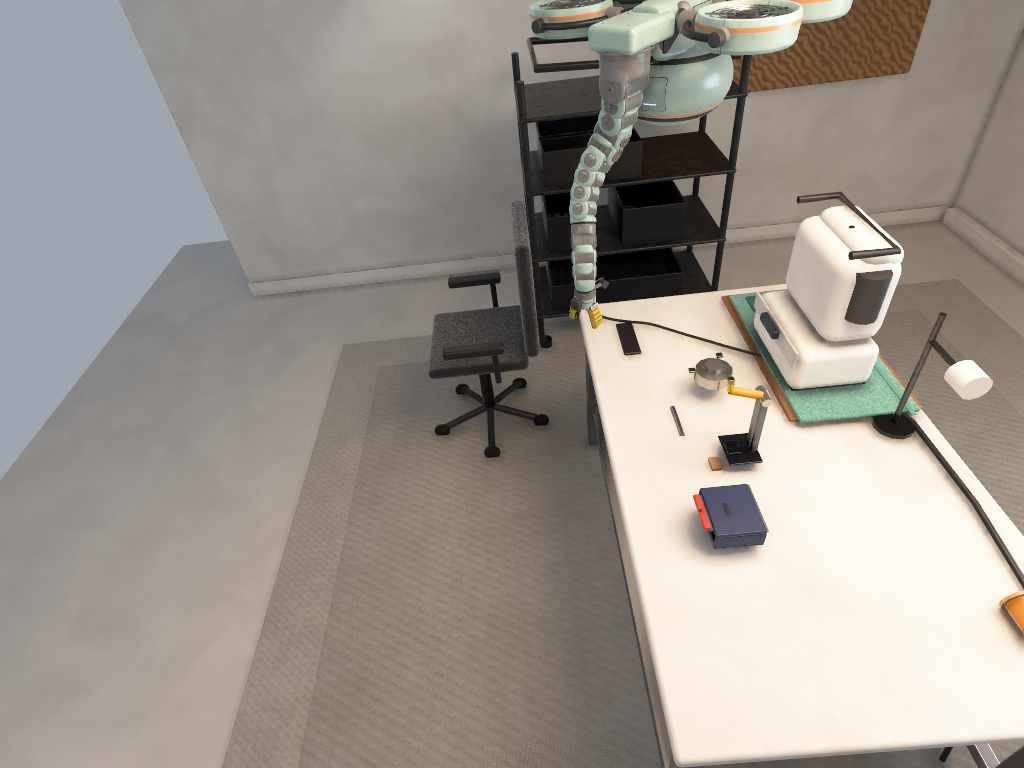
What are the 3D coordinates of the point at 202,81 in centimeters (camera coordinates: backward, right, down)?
(-320.3, -166.4, -162.7)

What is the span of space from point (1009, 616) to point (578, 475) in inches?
60.61

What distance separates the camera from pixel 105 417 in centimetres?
326.2

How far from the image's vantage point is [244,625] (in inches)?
88.49

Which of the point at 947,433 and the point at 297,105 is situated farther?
the point at 297,105

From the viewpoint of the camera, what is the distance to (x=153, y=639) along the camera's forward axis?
2.24 metres

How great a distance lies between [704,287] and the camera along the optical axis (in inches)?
125.29

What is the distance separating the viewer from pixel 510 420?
2897 mm

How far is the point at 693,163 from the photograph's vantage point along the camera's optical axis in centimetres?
274.7

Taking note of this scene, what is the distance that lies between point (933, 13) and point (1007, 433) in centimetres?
223.7

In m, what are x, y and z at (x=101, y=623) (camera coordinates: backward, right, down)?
(-2.317, -1.597, 0.932)

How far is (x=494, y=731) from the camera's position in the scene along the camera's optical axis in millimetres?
1870

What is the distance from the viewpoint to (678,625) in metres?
1.33

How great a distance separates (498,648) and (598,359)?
105.9cm

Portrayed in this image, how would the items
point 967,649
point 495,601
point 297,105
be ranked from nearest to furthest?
point 967,649 → point 495,601 → point 297,105

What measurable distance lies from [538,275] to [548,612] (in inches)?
62.91

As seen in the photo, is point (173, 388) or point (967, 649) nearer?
point (967, 649)

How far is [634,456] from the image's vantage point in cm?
170.7

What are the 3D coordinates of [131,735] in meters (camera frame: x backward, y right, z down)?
(-1.991, -1.272, 1.175)

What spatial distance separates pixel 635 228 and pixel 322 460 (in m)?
1.86

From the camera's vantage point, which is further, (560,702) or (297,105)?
(297,105)

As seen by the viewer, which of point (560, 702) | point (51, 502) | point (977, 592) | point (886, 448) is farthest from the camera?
point (51, 502)

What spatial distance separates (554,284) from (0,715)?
2.95 metres
